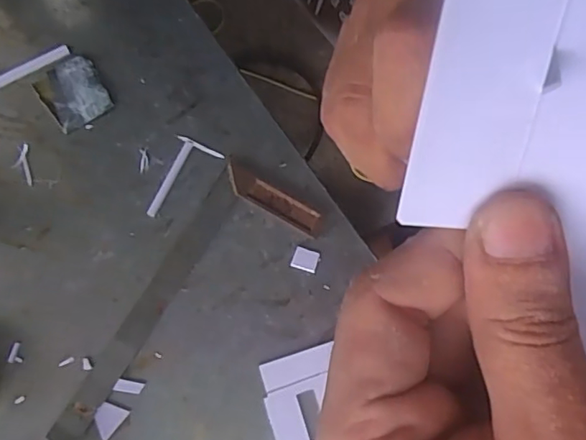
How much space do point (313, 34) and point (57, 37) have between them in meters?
0.950

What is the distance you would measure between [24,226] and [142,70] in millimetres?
199

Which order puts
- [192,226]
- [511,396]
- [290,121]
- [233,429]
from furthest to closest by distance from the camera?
[290,121]
[192,226]
[233,429]
[511,396]

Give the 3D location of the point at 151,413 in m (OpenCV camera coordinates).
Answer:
(-0.127, 0.173, 0.508)

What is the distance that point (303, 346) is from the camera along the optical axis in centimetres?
52.2

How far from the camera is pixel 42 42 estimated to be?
621 mm

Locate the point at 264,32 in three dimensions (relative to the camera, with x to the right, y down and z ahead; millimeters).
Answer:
(-73, -484, 1463)

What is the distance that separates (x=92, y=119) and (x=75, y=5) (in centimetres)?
14.4

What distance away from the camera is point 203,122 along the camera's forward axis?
582mm

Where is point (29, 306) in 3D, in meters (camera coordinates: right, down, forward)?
(-0.249, 0.082, 0.534)

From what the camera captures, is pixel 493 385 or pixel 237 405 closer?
pixel 493 385

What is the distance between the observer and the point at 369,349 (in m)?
0.126

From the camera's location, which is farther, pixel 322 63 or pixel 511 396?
pixel 322 63

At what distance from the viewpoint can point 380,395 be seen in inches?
4.84

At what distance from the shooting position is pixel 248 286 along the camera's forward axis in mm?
539

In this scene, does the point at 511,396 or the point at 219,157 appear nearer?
the point at 511,396

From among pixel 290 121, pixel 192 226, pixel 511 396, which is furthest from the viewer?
pixel 290 121

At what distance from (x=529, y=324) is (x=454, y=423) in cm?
2.9

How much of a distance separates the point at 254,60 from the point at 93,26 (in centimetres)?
87.6

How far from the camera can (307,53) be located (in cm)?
146.2

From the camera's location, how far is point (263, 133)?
578mm

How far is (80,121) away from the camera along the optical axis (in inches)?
22.91

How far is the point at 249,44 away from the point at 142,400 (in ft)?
3.714
